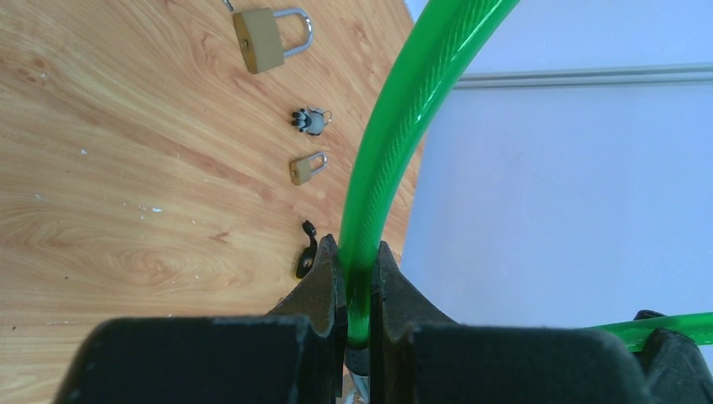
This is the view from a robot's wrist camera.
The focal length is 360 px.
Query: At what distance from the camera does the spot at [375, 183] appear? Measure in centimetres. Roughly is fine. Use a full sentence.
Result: The distance between the lens and the spot at [375, 183] is 9 cm.
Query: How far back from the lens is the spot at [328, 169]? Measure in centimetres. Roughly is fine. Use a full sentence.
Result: Measured from the camera, the spot at [328, 169] is 52 cm away.
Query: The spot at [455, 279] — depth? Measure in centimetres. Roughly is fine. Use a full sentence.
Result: From the lens, the spot at [455, 279] is about 82 cm away.
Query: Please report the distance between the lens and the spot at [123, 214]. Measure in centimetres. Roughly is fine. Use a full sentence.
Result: From the lens, the spot at [123, 214] is about 28 cm away.
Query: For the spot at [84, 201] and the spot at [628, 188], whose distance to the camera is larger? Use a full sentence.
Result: Given the spot at [84, 201] and the spot at [628, 188], the farther one from the lens is the spot at [628, 188].
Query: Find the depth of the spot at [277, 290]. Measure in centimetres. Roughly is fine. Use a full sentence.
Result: The z-distance from the camera to the spot at [277, 290] is 45 cm.
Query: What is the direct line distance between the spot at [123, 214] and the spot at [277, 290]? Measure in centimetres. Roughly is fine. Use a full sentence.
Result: The distance from the spot at [123, 214] to the spot at [277, 290] is 21 cm.
